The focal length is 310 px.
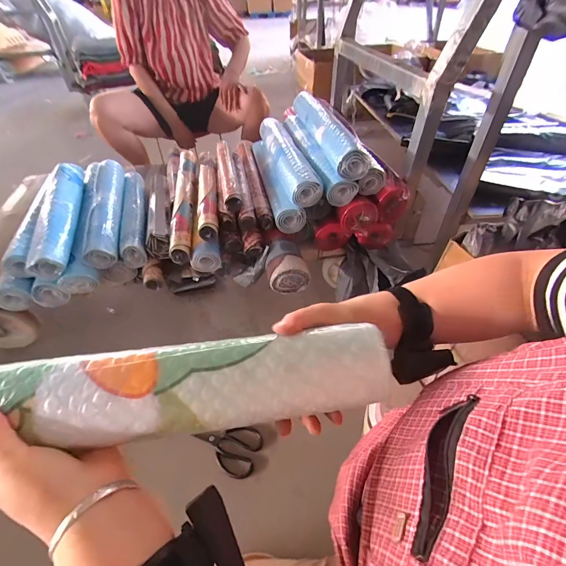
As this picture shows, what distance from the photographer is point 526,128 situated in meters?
1.15

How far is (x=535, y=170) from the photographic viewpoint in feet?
3.23

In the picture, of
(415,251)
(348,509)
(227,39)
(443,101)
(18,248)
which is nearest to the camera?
(348,509)

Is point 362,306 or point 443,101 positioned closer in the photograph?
point 362,306

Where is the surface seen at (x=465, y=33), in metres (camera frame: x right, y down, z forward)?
(0.330, -0.451, 0.563)

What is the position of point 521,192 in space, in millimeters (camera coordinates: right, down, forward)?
(707, -268, 924)

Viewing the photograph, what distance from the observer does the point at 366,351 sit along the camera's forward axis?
28.8 cm

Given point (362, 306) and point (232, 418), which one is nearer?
point (232, 418)

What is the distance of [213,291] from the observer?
1.20 metres

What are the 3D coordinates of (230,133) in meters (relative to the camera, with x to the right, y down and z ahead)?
(-0.269, -0.772, 1.607)

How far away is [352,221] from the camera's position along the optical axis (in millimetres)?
814

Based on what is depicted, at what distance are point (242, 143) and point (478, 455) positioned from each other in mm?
1231

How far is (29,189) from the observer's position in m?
1.25

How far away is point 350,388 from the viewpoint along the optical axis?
11.16 inches

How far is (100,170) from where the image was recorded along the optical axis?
37.29 inches

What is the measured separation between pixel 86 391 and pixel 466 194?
1.05 metres

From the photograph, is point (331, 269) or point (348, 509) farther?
point (331, 269)

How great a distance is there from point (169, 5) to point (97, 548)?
1838mm

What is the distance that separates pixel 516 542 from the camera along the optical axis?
16.0 cm

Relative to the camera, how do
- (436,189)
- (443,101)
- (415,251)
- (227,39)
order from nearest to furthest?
1. (443,101)
2. (436,189)
3. (415,251)
4. (227,39)

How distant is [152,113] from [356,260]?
1271 millimetres

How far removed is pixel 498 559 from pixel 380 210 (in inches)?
27.95

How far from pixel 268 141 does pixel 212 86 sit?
2.606ft
